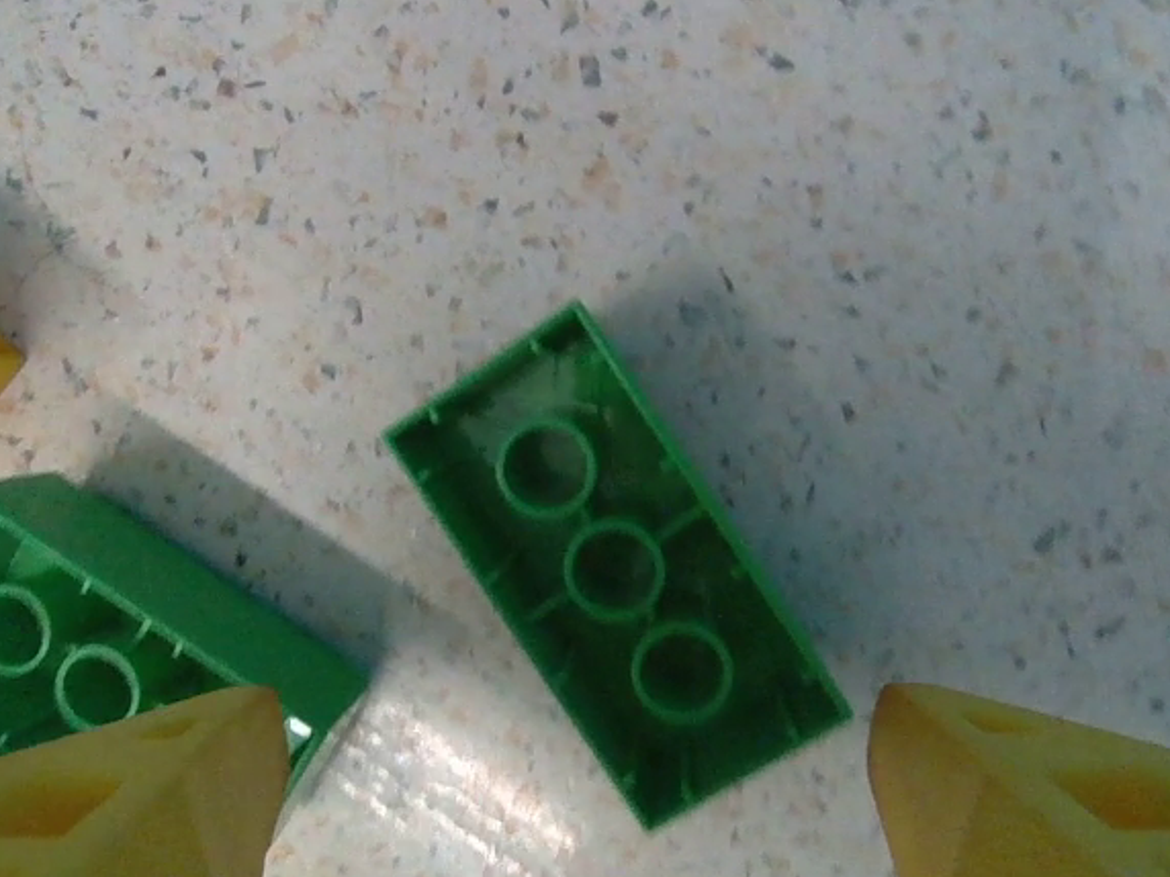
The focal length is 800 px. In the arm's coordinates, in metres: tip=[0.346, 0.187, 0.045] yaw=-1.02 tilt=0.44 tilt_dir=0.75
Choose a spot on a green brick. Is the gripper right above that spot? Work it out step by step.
Green brick: pixel (622, 575)
Where the gripper would land: (585, 679)
Error right in the picture ≈ 0.006 m
Error up in the picture ≈ 0.013 m
Picture right, in the arm's axes = (cos(yaw), sin(yaw)) = (cos(-1.02), sin(-1.02)) = (0.523, -0.852)
Picture up, in the arm's axes = (-sin(yaw), cos(yaw)) = (0.852, 0.523)
Move = error right · picture right + error up · picture up = 0.006 · (0.523, -0.852) + 0.013 · (0.852, 0.523) = (0.014, 0.002) m
Goal = tip + move = (0.346, 0.187) + (0.014, 0.002) = (0.360, 0.189) m
Length of the move = √(0.014² + 0.002²) = 0.014 m
Lined up (within 0.02 m)? 0.014 < 0.02, so yes
